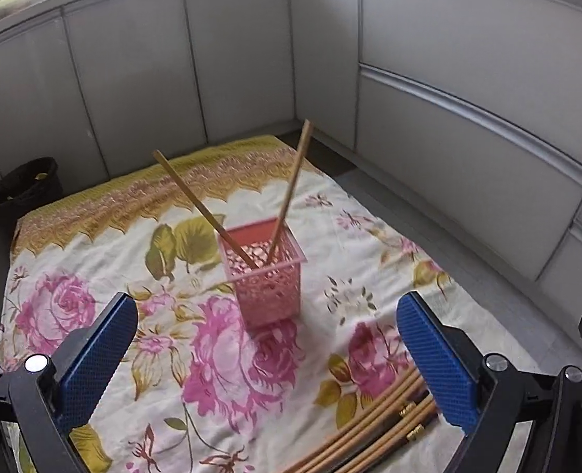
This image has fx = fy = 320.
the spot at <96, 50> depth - 736mm
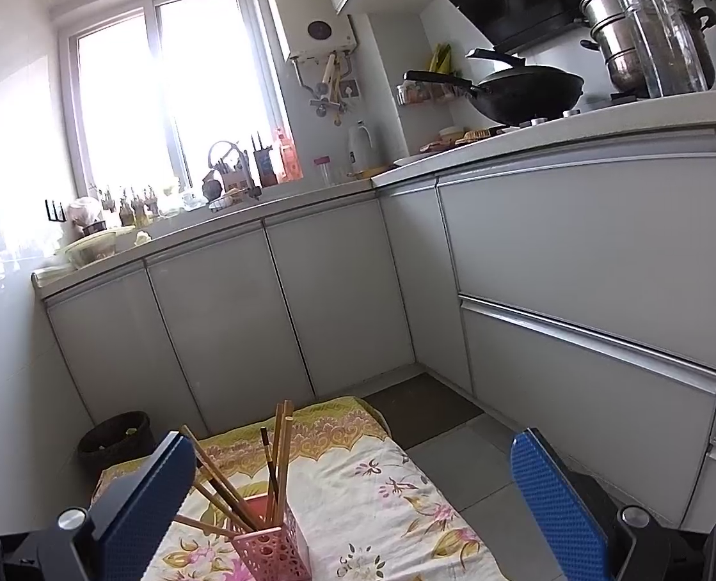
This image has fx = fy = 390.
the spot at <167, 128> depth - 1664mm
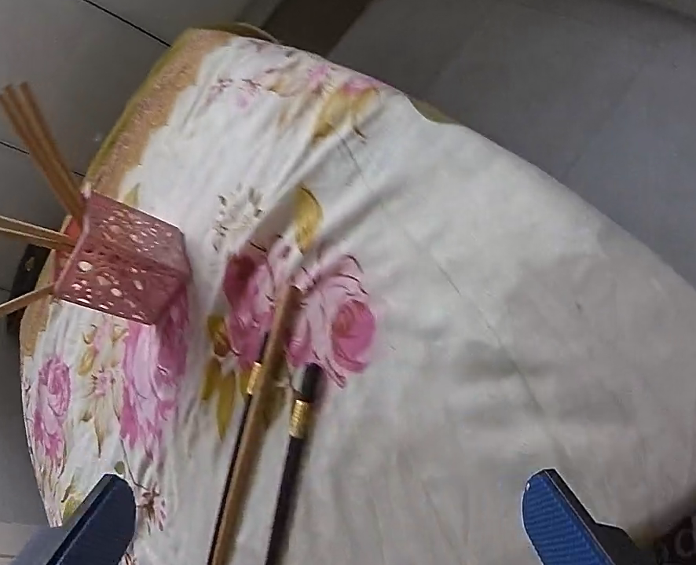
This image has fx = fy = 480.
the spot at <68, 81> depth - 968mm
